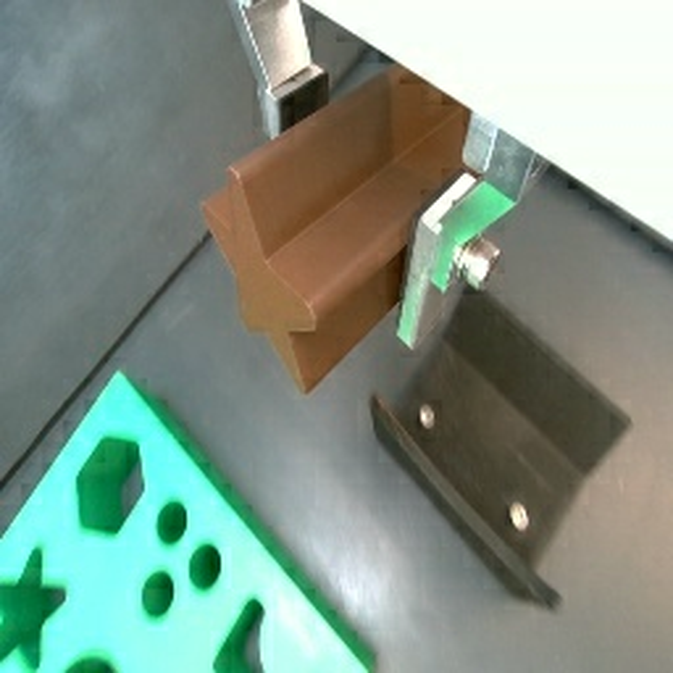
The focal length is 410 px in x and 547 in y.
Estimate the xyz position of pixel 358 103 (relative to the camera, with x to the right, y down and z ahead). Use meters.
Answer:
(0.009, -0.054, 0.125)

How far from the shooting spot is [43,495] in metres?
0.281

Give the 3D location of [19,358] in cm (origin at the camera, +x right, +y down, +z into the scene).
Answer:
(-25.0, 1.2, 33.0)

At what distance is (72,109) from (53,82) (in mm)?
17

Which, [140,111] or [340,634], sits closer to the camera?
[340,634]

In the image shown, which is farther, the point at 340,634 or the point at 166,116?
the point at 166,116

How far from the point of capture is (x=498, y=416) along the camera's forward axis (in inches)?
11.43

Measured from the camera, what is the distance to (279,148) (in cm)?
11.1

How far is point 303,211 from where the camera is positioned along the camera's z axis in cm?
11.8

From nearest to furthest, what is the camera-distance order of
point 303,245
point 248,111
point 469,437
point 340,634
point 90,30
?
point 303,245 < point 340,634 < point 469,437 < point 90,30 < point 248,111

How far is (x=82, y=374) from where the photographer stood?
1.154ft

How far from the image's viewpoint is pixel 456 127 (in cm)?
14.7

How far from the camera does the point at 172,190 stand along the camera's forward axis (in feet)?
1.173

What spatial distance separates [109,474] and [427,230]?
293 millimetres

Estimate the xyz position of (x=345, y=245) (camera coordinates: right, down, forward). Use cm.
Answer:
(0.5, -1.9, 11.4)

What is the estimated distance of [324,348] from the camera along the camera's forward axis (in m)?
0.130

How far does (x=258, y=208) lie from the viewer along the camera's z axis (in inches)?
4.30

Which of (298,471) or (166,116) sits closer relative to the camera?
(298,471)

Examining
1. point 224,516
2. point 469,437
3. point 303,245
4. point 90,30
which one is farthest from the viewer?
point 90,30

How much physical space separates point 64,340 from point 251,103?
22.3cm

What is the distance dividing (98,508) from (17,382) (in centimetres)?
11.6

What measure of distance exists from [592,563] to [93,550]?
0.322 metres

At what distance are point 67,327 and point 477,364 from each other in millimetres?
330
